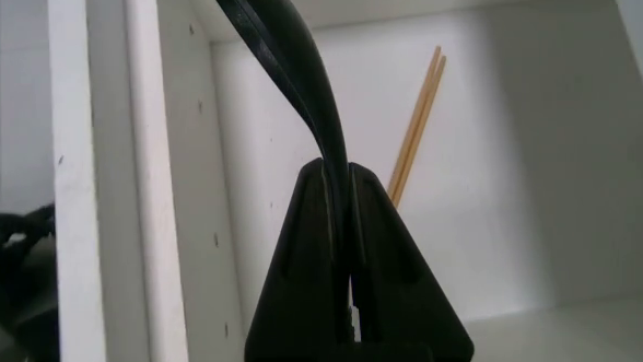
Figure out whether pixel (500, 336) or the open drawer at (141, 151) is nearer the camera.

Should be the open drawer at (141, 151).

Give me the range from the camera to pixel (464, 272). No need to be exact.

Approximately 30 centimetres.

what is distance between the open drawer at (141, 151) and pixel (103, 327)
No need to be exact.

roughly 9 centimetres

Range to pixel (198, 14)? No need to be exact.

29 centimetres, roughly.

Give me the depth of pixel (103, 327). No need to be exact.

It's roughly 13 centimetres from the lens.

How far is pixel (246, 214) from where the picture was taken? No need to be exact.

Around 31 centimetres.

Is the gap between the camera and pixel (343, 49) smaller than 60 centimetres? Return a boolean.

true

